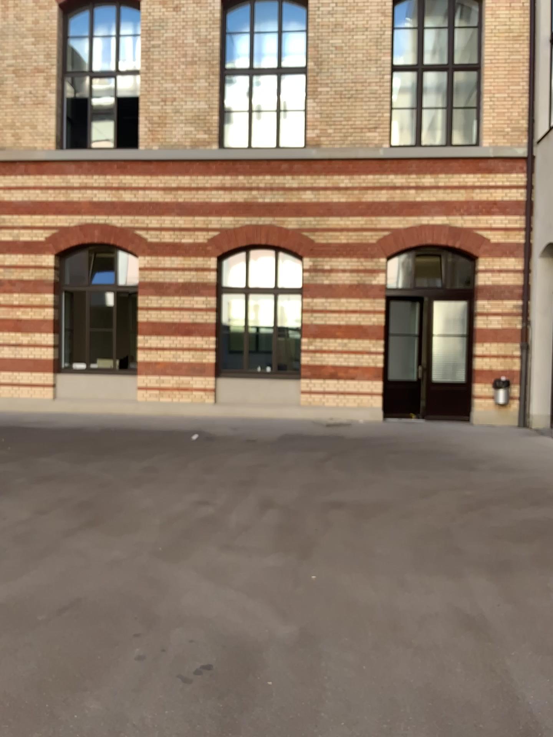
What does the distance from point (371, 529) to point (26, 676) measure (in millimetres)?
2797

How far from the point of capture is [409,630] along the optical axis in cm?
308

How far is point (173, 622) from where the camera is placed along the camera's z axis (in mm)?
3164

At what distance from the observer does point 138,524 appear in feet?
16.1

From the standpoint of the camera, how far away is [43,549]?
434 centimetres

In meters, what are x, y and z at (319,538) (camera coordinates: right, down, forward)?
(0.31, 1.27, 4.57)

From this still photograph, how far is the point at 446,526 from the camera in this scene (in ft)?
15.8

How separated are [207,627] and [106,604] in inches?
25.6

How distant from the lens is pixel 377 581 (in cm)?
373

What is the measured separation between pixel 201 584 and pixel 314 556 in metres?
0.87

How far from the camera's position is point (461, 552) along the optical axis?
4.25 meters

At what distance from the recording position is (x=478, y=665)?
108 inches

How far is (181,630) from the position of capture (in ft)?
10.1

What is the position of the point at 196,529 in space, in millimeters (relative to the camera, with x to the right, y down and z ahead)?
(-631, 1261, 4773)

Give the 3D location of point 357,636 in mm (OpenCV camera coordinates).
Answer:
(388, 1318, 3018)
